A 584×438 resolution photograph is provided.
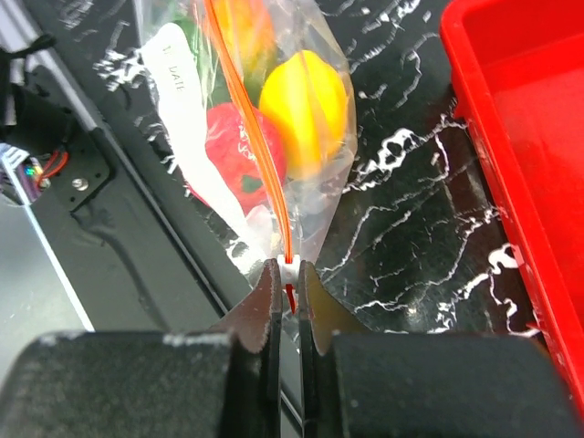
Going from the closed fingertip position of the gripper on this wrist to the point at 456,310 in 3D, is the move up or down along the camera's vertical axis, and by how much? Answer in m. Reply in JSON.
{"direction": "down", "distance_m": 0.051}

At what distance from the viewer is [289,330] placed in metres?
0.317

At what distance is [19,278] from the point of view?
40.2 cm

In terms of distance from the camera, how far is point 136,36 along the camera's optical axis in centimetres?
42.1

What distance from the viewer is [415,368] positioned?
3.2 centimetres

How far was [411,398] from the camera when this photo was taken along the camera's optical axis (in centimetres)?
3.0

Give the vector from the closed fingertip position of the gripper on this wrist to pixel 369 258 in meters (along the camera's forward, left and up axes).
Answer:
(0.160, -0.065, -0.012)

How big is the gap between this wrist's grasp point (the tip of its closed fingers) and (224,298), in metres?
0.207

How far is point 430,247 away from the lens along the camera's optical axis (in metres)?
0.298

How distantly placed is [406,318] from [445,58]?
23.5 cm

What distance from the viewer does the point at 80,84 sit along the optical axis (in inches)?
17.02

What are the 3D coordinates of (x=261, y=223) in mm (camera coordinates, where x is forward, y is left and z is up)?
(157, 15, 0)

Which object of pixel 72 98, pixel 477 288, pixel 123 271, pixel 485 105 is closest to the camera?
pixel 485 105

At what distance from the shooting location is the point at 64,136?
403mm

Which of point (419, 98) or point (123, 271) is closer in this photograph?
point (419, 98)

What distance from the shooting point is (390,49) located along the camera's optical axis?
33.7 cm

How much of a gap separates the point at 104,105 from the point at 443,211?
39.0cm

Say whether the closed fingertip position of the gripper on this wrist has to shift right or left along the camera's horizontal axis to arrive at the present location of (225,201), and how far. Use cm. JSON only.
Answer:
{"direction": "left", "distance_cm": 3.0}

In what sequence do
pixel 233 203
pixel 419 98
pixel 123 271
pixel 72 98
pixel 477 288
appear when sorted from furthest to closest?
pixel 72 98 > pixel 123 271 > pixel 419 98 > pixel 477 288 > pixel 233 203

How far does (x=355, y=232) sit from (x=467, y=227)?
0.302 ft

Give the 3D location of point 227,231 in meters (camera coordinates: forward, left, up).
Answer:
(0.348, 0.066, -0.008)

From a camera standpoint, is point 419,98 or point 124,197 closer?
point 419,98

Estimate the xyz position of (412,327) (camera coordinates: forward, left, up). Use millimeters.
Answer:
(291, -96, -85)

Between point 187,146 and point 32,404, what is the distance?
0.147 meters

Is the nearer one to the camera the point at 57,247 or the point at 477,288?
the point at 477,288

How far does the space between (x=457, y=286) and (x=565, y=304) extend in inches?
3.54

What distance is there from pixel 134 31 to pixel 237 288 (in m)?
0.333
